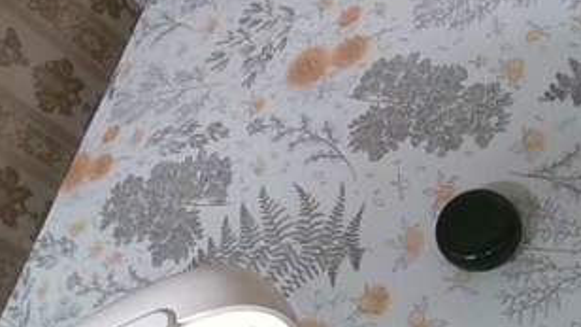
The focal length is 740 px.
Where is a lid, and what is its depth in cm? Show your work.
Location: (480, 229)
Endpoints: (436, 230), (521, 230)
Apparent span = 521 - 436 = 85 px
Actual span ≈ 4.7 cm
Distance = focal length * actual span / apparent span = 740 * 4.7 / 85 = 40.9 cm
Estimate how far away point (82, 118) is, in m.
0.87
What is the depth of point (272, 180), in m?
0.57
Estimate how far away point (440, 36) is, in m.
0.54
